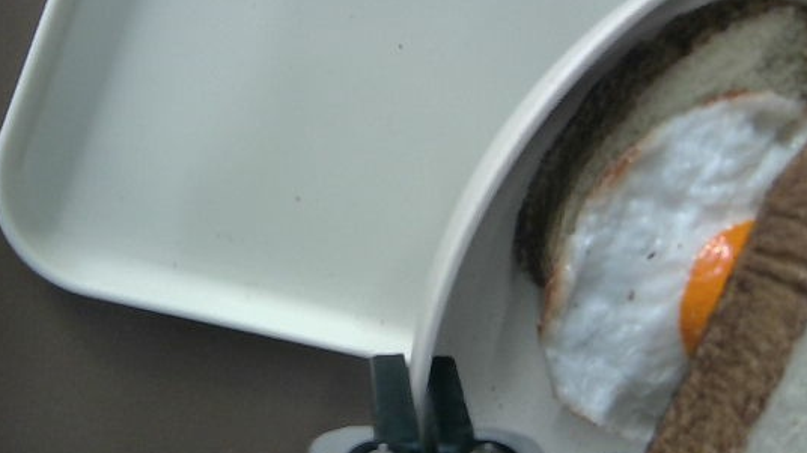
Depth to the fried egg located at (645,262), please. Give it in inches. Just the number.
6.1
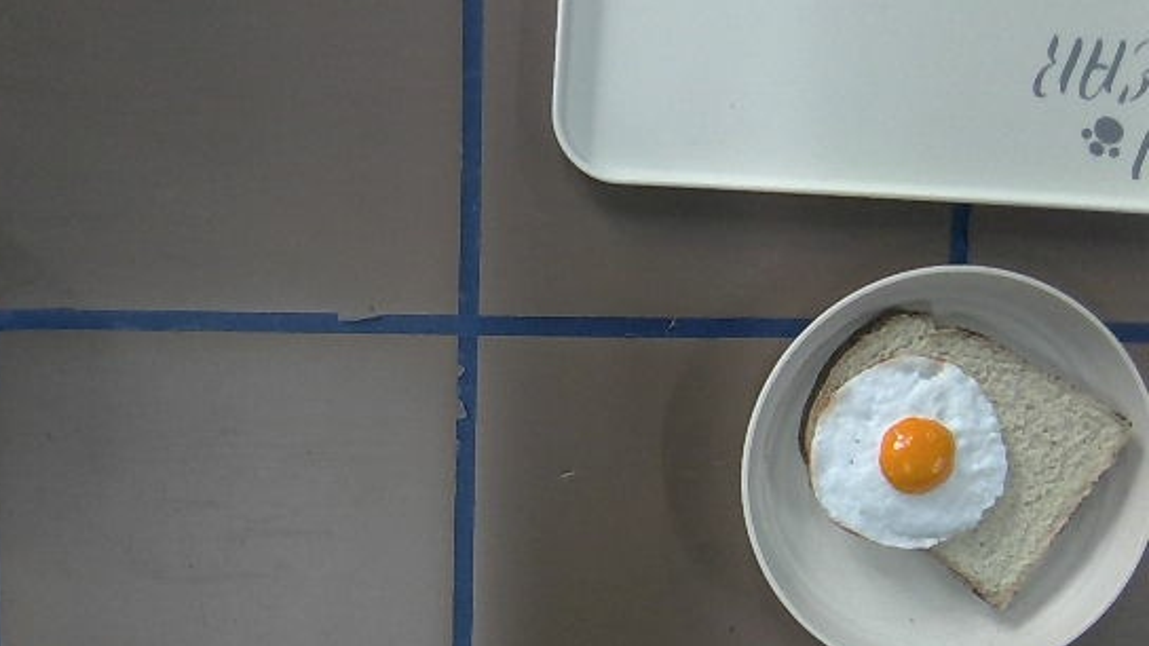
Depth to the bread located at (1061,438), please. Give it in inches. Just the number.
18.3
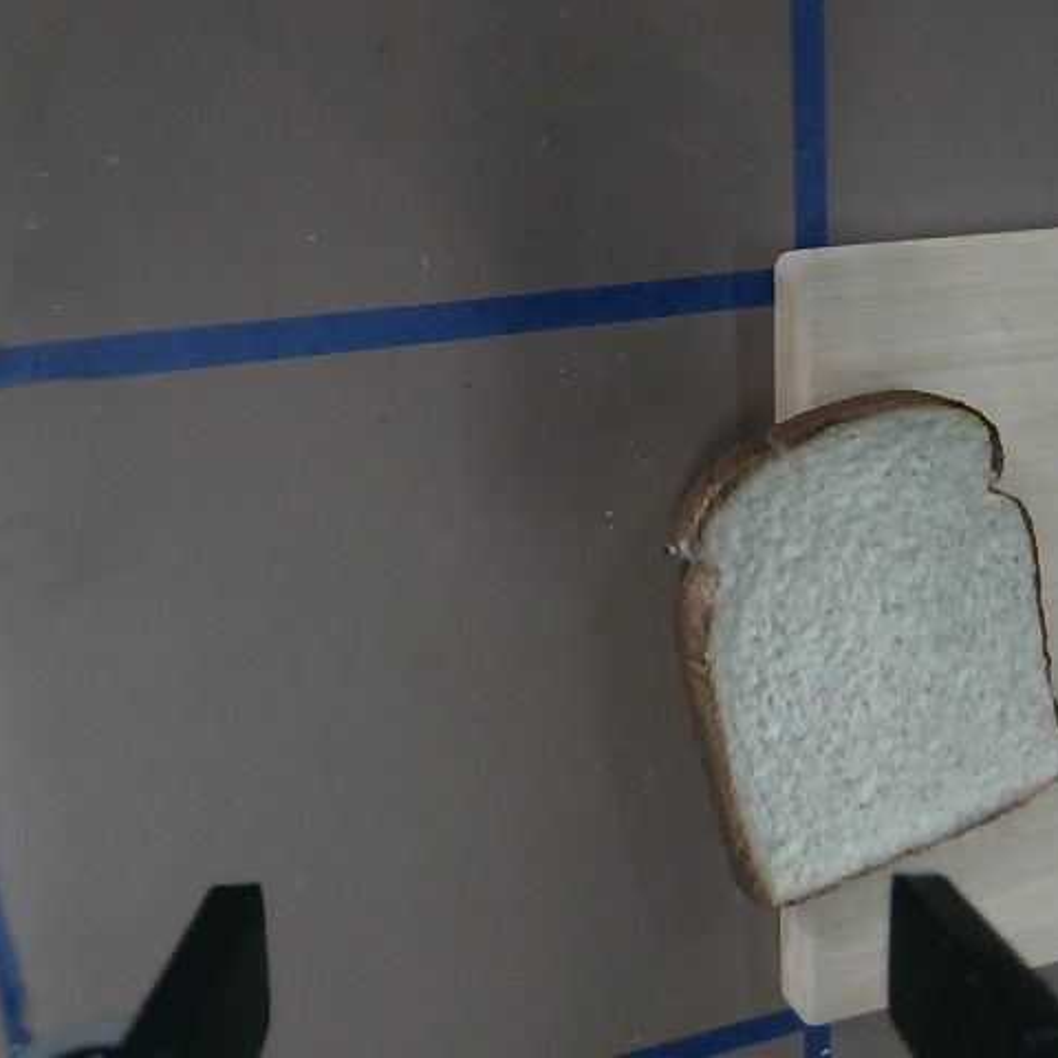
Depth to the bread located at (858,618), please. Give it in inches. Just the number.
11.1
